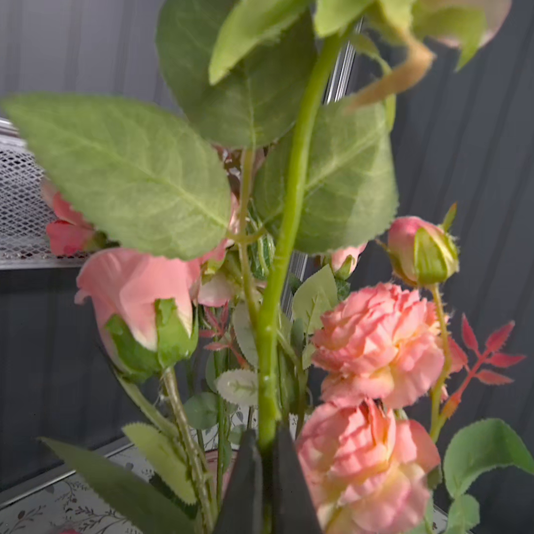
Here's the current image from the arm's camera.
In a copy of this image mirrored top-to-bottom, is the peach rose at (380,355) to the left or right of the thin stem at (266,337)? Answer: Right.
If the rule is 'grab the long stem at (433,288) unless it is farther from the camera than the thin stem at (266,337)', should the long stem at (433,288) be grabbed? Answer: No.
If you set aside whichever of the peach rose at (380,355) and the thin stem at (266,337) is farther from the camera, is the thin stem at (266,337) what remains? Answer: Yes.
If a tracker's offset is estimated x minus true x (rightward positive), and it put the estimate on the thin stem at (266,337) when the truth was the long stem at (433,288), is the offset negative or positive? Answer: Negative.
Suppose you stand behind the camera facing the same way. Which shoulder, left or right, is the peach rose at (380,355) closer to? Answer: Right.
